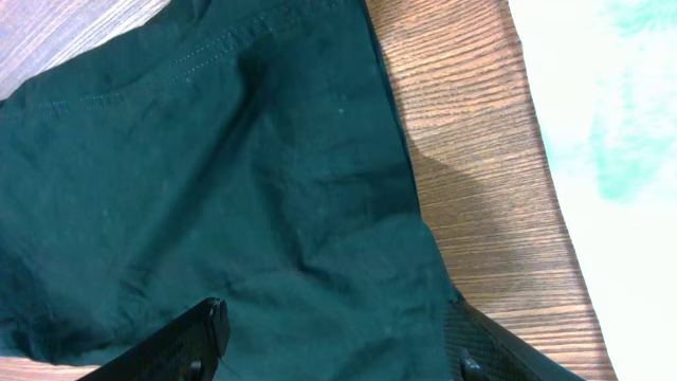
<question>You're trying to reach the dark cloth seen at (207,179). Move left or right?</question>
<answer>left</answer>
<question>remaining fingertip advance to the dark cloth seen at (207,179) in cm? Digits only.</question>
<answer>15.3</answer>
